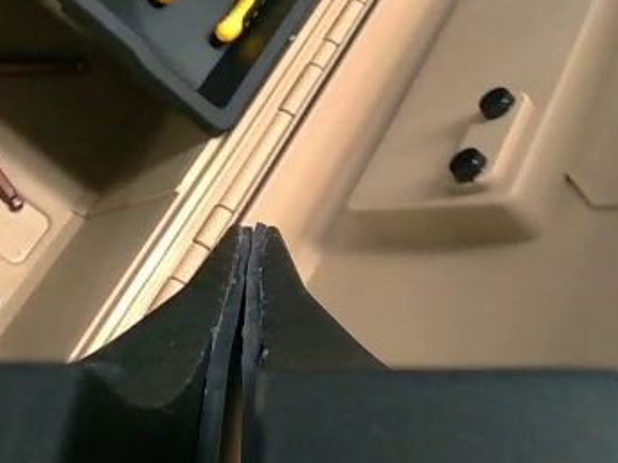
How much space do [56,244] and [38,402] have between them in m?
0.433

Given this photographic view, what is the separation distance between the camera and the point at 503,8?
0.300m

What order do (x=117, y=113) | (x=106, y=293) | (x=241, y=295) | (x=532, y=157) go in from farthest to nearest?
(x=117, y=113), (x=106, y=293), (x=532, y=157), (x=241, y=295)

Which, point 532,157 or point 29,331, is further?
point 29,331

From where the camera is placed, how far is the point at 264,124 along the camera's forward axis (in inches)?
13.11

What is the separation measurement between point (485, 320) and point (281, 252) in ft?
0.391

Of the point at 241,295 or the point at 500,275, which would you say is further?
the point at 500,275

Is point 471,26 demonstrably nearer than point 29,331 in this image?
Yes

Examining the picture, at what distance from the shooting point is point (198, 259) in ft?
1.003

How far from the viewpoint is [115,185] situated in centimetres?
43.5

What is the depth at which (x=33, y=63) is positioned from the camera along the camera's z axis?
43.7cm

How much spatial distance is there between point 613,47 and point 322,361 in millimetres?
227

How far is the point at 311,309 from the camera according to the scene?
3.91 inches

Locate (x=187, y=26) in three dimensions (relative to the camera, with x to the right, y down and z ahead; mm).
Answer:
(-65, -111, 368)

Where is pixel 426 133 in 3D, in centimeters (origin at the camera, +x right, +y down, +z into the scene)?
(4.7, -3.9, 28.0)

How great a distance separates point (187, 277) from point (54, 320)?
8.5 cm

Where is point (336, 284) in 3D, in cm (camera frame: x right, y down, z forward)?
(1.1, 2.1, 29.7)

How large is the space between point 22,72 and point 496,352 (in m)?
0.352

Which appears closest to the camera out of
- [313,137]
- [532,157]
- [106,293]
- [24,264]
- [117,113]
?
[532,157]

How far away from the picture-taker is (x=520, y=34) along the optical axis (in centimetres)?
27.7

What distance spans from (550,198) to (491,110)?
37mm

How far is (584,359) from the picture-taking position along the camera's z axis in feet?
0.636

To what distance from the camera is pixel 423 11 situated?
1.222ft
